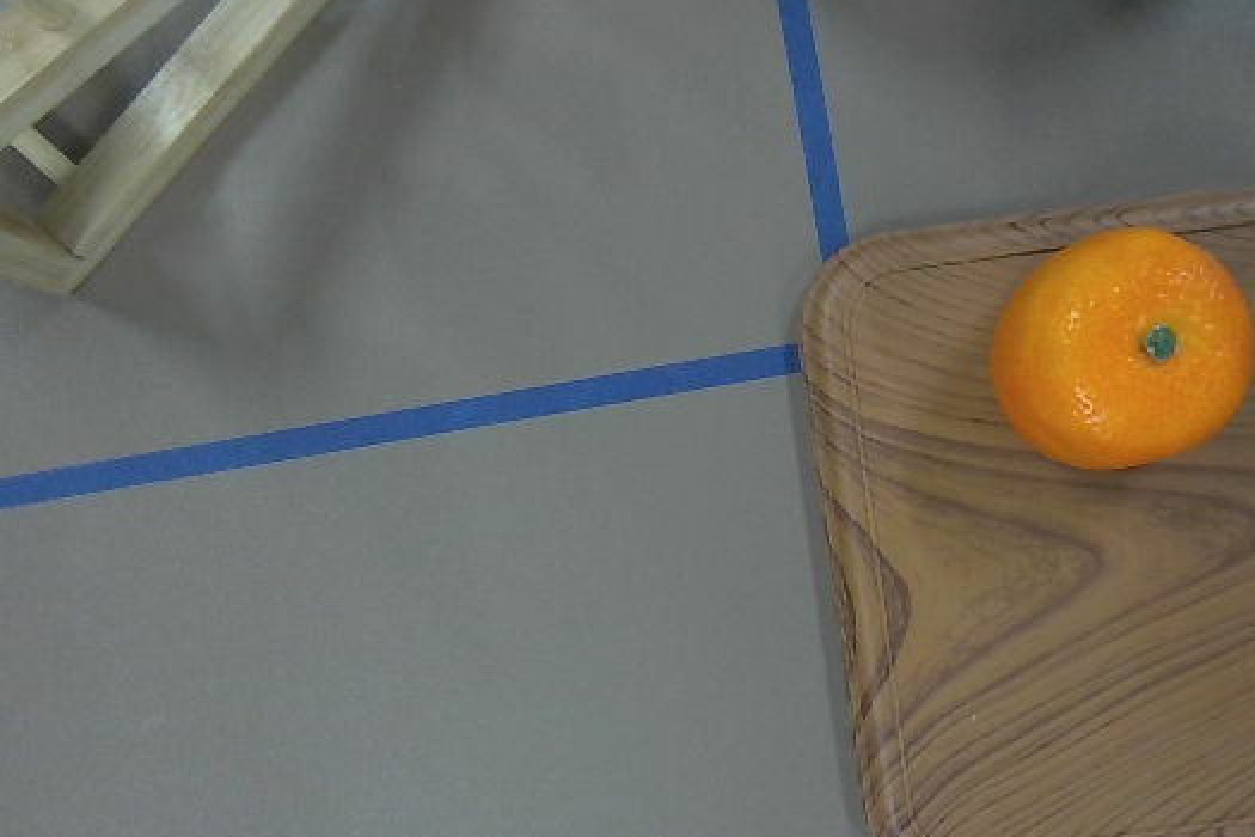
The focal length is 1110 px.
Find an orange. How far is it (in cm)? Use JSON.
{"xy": [1122, 343], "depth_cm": 31.0}
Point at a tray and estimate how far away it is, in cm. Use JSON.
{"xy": [1208, 654], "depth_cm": 36.0}
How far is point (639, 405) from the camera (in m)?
0.37
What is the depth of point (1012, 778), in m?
0.36
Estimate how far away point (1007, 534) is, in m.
0.36
